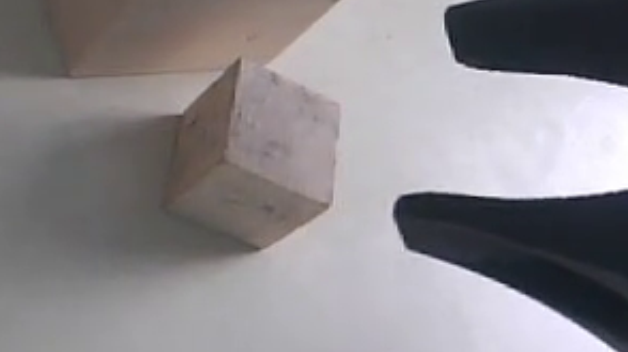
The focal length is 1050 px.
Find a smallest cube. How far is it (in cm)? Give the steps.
Location: (255, 154)
Opposite edges: (226, 232), (290, 81)
Size in pixels = √((290 − 226)² + (232 − 81)²) = 164 px
True size ≈ 5.2 cm
Distance = focal length × true size ÷ size in pixels = 1050 × 5.2 ÷ 164 = 33.3 cm
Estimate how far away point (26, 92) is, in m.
0.320
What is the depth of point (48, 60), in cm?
32.9
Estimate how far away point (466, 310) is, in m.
0.389
